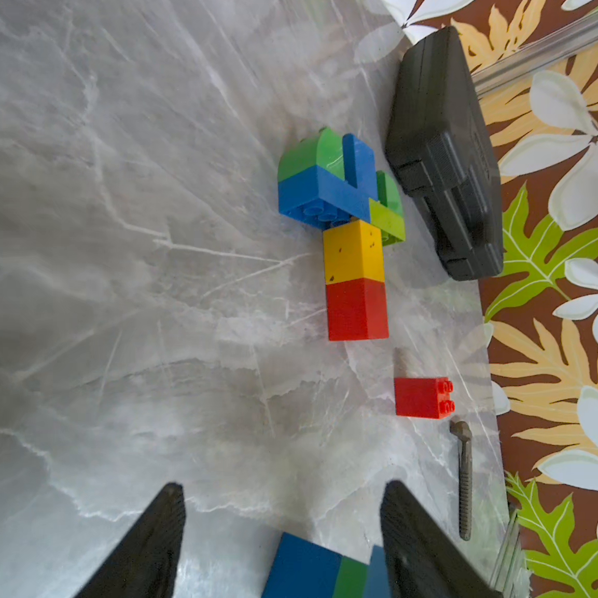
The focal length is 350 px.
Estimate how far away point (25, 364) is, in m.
0.116
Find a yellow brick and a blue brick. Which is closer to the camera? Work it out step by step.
Yellow brick: pixel (352, 242), depth ≈ 24.2 cm
Blue brick: pixel (297, 593), depth ≈ 17.2 cm
Depths: 17.2 < 24.2
Closer to the camera: blue brick
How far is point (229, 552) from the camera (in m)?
0.168
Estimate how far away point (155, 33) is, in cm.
16.9
